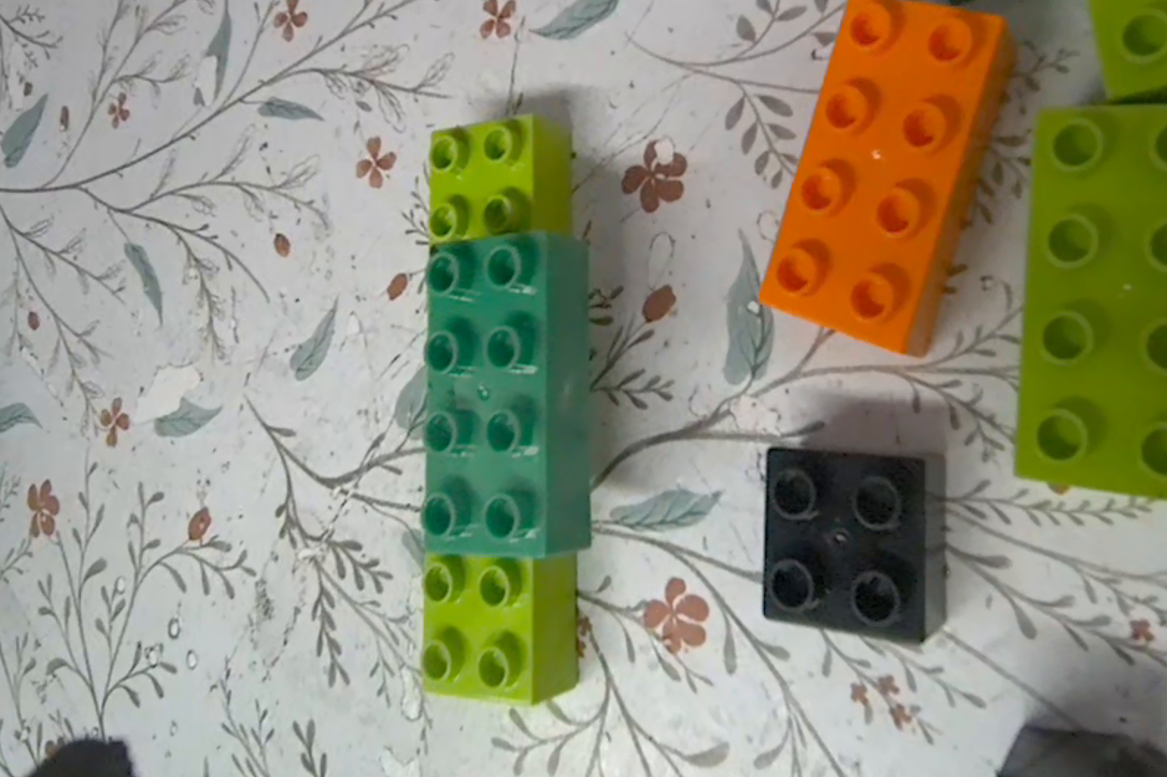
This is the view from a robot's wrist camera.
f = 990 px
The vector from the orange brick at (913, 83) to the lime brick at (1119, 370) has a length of 63 millimetres.
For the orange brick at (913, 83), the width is 34 millimetres.
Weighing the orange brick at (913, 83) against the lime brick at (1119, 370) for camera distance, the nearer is the lime brick.
